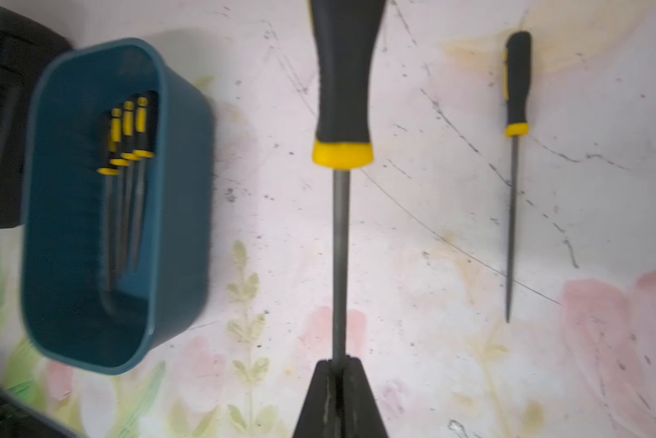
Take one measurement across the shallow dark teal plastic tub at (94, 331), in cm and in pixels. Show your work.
True span ≈ 16.9 cm
Edges: (23, 201), (209, 210)
Apparent span = √((209 − 23)² + (210 − 201)²) = 186 px
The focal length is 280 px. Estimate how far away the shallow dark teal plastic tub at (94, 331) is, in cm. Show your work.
Depth = focal length × true span ÷ apparent span = 280 × 16.9 ÷ 186 = 25.4 cm
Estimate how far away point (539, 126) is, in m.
0.190
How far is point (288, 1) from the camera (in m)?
0.257
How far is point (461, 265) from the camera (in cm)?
20.1
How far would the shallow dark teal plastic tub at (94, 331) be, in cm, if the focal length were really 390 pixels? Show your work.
Depth = focal length × true span ÷ apparent span = 390 × 16.9 ÷ 186 = 35.4 cm
